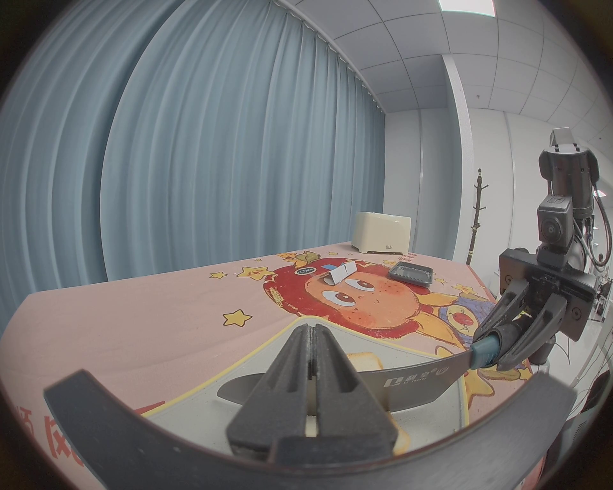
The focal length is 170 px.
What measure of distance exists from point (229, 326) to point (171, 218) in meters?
0.782

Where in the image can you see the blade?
(409,383)

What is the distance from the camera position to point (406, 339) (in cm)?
16.6

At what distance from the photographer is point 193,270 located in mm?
324

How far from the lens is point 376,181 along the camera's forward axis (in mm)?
2320

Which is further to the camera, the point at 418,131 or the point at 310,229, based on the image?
the point at 418,131

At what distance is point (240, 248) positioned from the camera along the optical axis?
0.954 metres

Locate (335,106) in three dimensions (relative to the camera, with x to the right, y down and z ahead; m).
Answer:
(0.293, -1.360, 1.346)

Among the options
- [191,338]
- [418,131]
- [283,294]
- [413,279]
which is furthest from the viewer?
[418,131]

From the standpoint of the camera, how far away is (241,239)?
3.112ft

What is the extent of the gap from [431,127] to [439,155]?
50.9 cm

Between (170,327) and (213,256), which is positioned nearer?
(170,327)

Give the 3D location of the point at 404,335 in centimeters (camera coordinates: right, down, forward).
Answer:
(12.5, 11.5, 17.5)

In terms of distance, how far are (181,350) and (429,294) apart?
1.332ft

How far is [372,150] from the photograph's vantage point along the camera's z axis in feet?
6.792

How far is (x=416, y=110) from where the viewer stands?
2017 millimetres

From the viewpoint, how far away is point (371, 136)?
79.05 inches

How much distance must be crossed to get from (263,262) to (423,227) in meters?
2.739
